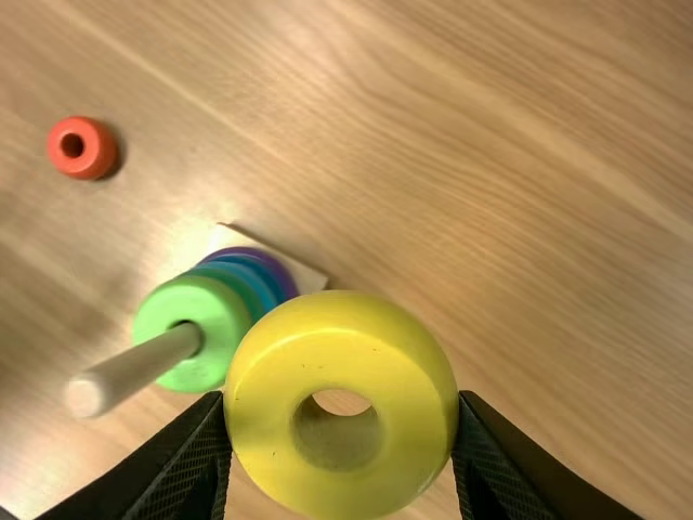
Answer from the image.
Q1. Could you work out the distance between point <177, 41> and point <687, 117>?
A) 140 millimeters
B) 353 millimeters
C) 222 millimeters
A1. B

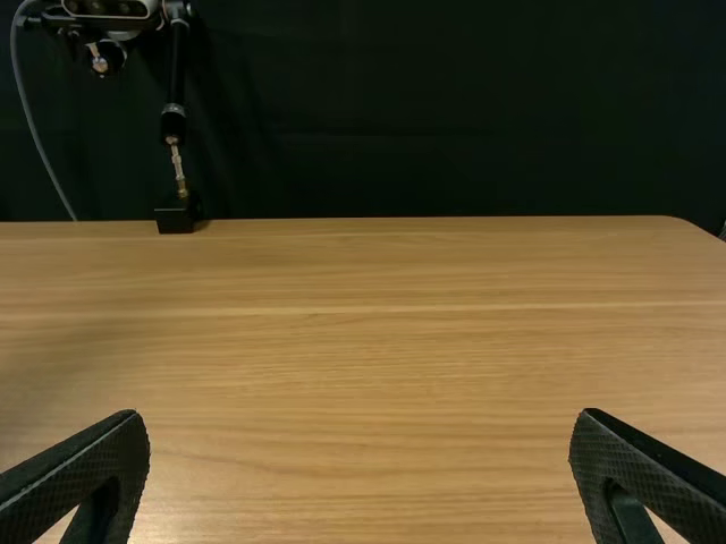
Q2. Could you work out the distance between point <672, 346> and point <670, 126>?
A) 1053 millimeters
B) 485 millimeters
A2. B

